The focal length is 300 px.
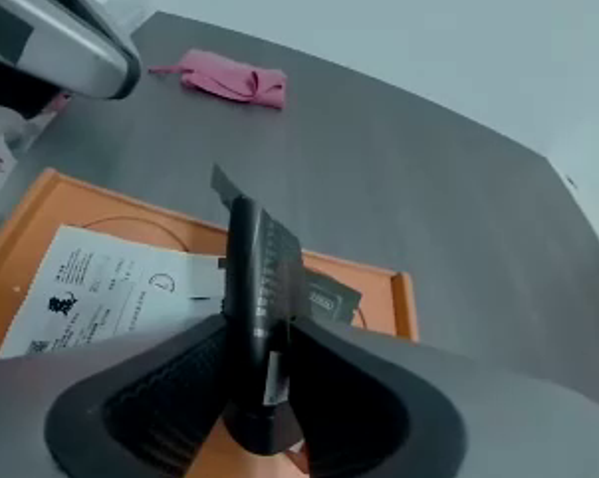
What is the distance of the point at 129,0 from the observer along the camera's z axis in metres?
0.330

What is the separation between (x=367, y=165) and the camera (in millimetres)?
405

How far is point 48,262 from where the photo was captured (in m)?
0.124

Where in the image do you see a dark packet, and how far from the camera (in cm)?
(260, 278), 10.8 cm

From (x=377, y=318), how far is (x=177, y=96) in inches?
13.52

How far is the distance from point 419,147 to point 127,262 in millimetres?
487

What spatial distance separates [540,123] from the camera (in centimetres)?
70.0

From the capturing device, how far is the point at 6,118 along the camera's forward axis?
26.4 centimetres

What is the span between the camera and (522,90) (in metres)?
0.613

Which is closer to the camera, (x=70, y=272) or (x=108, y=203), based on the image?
(x=70, y=272)

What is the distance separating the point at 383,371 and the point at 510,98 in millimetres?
851

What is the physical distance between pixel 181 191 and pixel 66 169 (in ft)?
0.384

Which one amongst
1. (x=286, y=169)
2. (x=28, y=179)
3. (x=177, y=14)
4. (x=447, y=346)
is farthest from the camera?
(x=177, y=14)

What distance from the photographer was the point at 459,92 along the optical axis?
0.626 m

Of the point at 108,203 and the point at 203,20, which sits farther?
the point at 203,20

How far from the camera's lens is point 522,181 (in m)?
0.600

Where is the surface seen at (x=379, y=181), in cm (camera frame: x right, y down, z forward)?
(10.9, -7.5, 39.5)

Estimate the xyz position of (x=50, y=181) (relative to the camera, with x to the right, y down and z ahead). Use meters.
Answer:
(-0.147, -0.028, 0.141)
